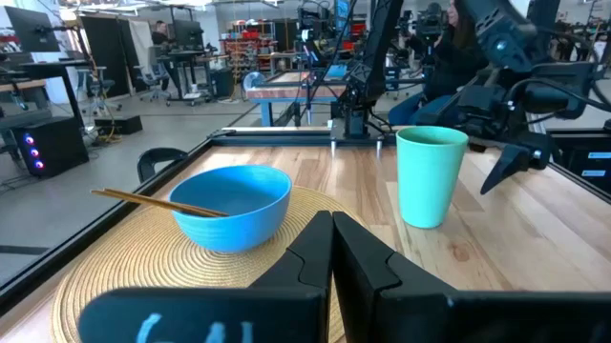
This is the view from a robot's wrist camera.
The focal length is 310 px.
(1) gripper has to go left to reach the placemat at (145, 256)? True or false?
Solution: true
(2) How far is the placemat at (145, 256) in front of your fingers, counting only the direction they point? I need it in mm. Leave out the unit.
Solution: 235
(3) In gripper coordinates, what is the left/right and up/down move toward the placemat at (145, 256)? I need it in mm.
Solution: left by 218, down by 177
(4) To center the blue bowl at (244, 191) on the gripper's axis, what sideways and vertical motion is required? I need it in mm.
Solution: left by 107, down by 129
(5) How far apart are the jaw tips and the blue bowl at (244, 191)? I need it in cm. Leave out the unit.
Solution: 37.8
